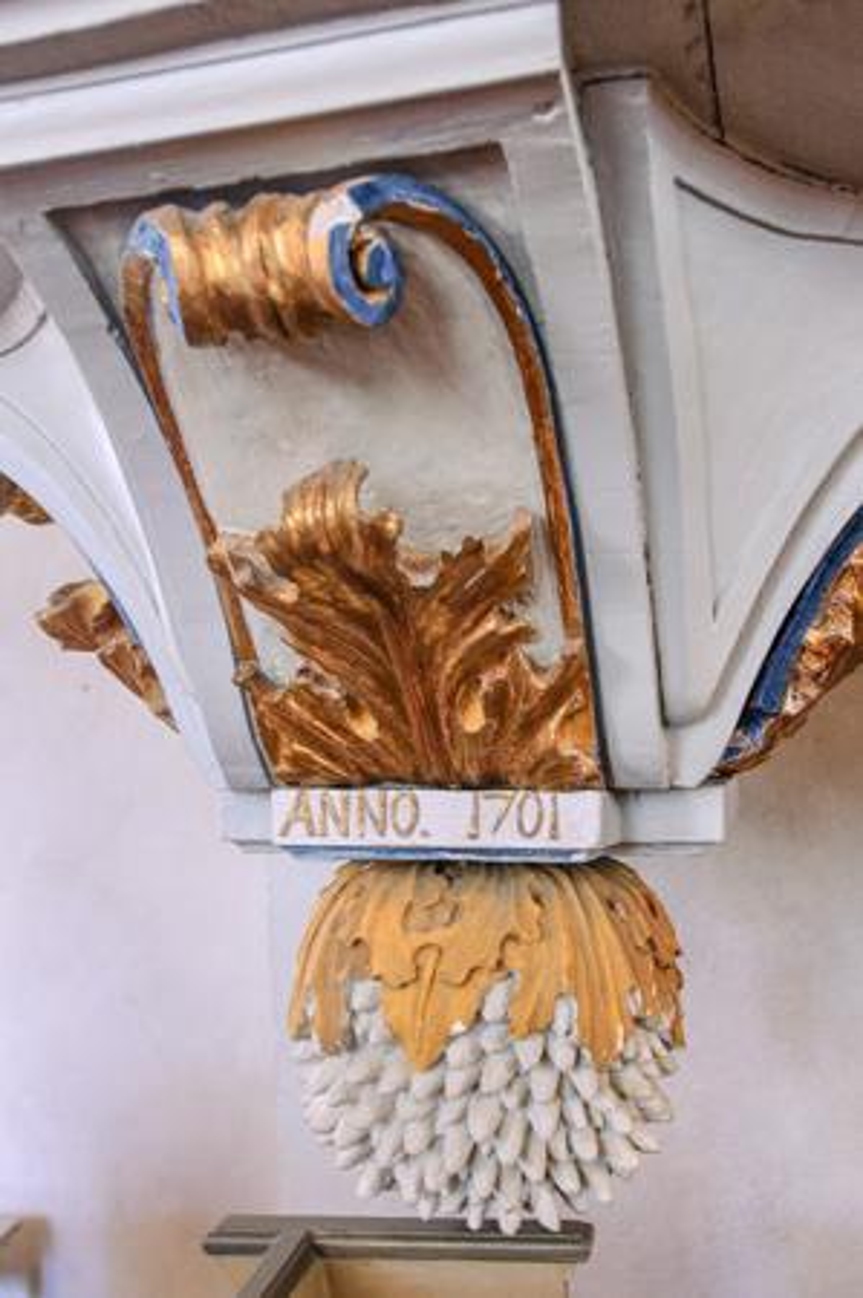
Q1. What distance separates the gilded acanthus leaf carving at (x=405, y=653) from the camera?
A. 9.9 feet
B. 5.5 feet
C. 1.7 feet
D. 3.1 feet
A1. B

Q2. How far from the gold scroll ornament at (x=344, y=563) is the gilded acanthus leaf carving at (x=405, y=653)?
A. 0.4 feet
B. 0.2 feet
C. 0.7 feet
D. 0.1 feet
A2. A

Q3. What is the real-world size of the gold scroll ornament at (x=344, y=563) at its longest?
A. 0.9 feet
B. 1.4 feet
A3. B

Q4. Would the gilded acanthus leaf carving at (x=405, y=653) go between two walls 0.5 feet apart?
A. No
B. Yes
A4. A

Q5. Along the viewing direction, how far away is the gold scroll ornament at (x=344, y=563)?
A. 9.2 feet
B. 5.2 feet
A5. B

